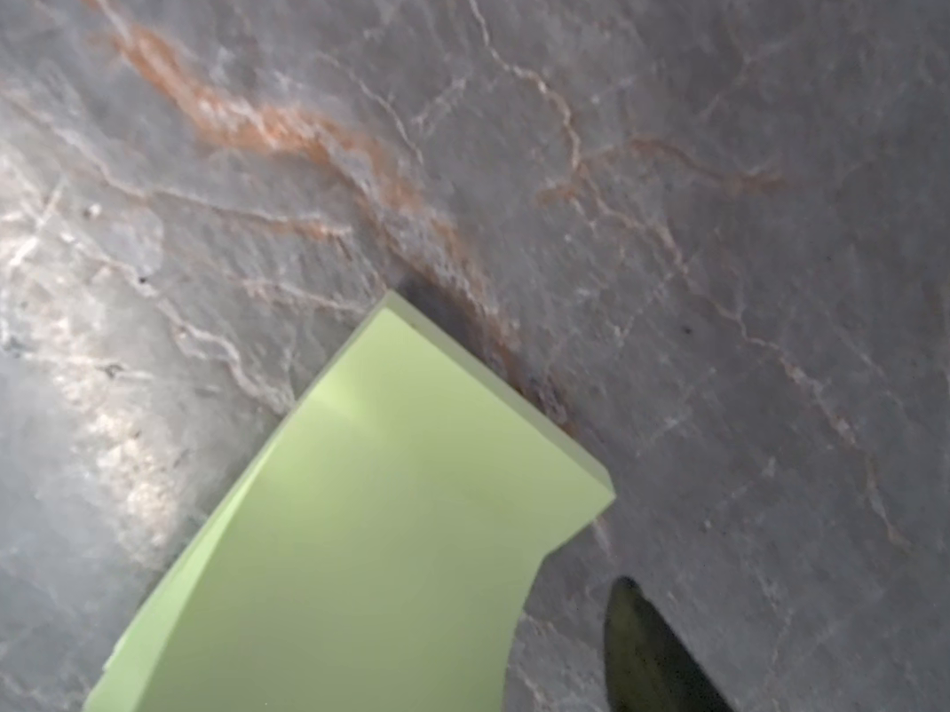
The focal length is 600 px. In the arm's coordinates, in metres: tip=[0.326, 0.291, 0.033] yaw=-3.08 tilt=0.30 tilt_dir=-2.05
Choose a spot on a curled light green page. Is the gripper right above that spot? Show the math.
Curled light green page: at (297, 695)
Where the gripper would land: (427, 533)
Offset right in the image ≈ -0.022 m
Offset up in the image ≈ -0.004 m
Image right, in the arm's axes = (cos(yaw), sin(yaw)) = (cos(-3.08), sin(-3.08)) = (-0.998, -0.062)
Image up, in the arm's axes = (-sin(yaw), cos(yaw)) = (0.062, -0.998)
Move = offset right · image right + offset up · image up = -0.022 · (-0.998, -0.062) + (-0.004) · (0.062, -0.998) = (0.022, 0.005) m
Goal = tip + move = (0.326, 0.291) + (0.022, 0.005) = (0.348, 0.296) m
Distance to move = √(0.022² + 0.005²) = 0.023 m
Lined up (within 0.02 m)? 0.023 ≥ 0.02, so no
